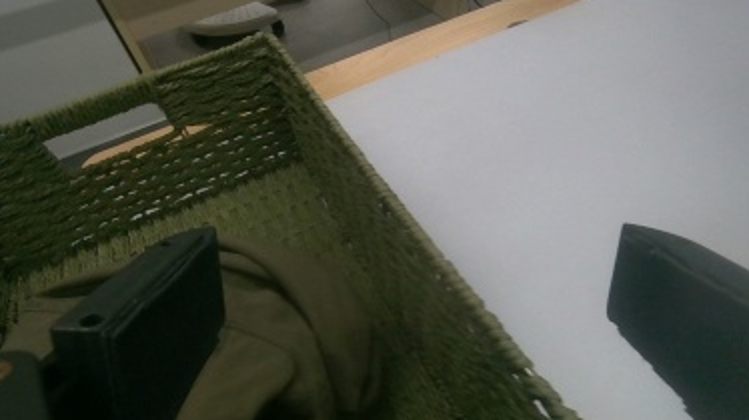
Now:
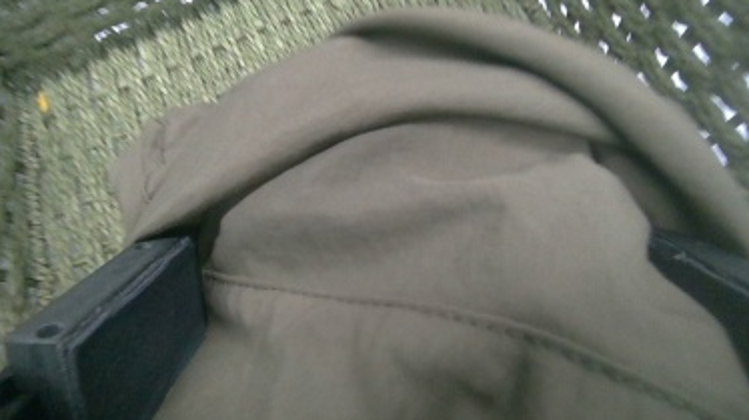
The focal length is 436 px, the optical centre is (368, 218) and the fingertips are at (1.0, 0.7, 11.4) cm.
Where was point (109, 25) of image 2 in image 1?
[81, 236]
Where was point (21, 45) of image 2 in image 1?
[21, 252]
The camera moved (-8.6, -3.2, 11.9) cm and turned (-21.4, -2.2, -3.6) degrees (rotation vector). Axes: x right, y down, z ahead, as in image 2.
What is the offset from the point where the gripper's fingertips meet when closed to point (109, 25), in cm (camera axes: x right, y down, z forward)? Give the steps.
Same point in image 1: (81, 236)
Lens distortion: small, but the point shifts too little to triangulate reliably
Depth by eye ≈ 21.9 cm
Right of the camera ≈ -13.2 cm
Down from the camera ≈ -9.8 cm
Offset = (right, down, depth) − fingertips = (-13.2, -9.8, 21.9) − (1.0, 0.7, 11.4) = (-14.2, -10.5, 10.5) cm
Between the fingers? no
